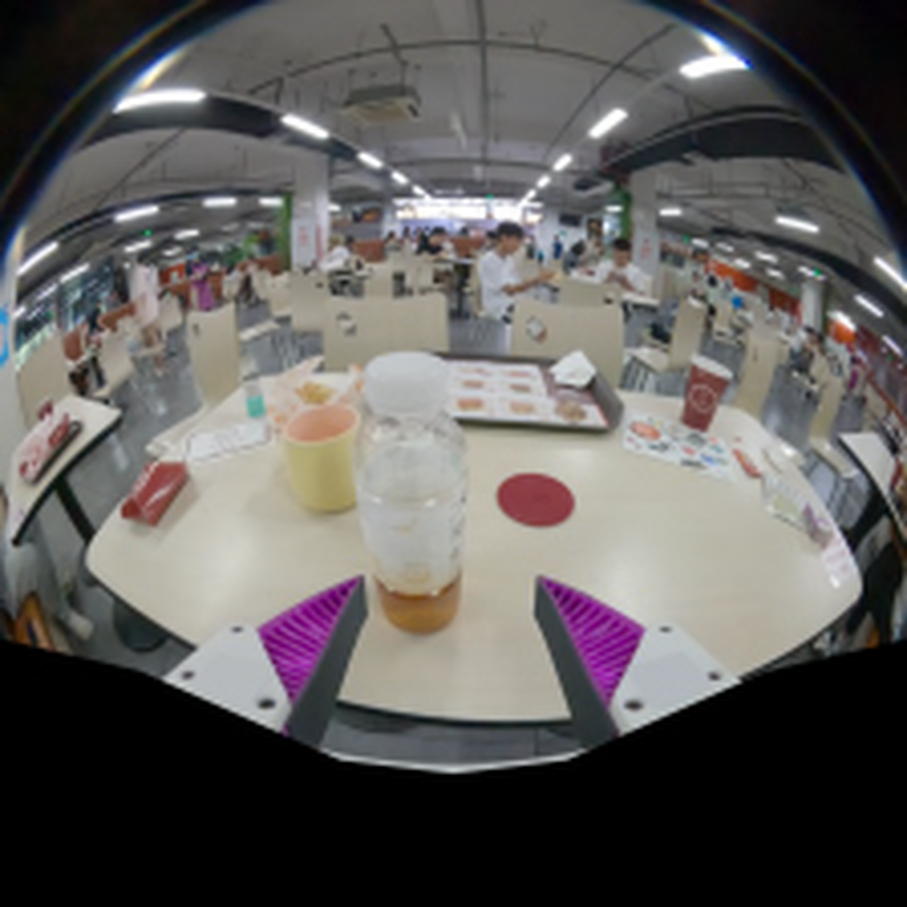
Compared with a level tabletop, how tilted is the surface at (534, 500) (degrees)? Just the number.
1
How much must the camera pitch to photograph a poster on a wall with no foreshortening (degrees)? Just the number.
34
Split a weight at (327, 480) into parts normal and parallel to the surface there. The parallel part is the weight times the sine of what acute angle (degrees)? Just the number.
84
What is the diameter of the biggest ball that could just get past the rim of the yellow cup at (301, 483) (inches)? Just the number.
3.2
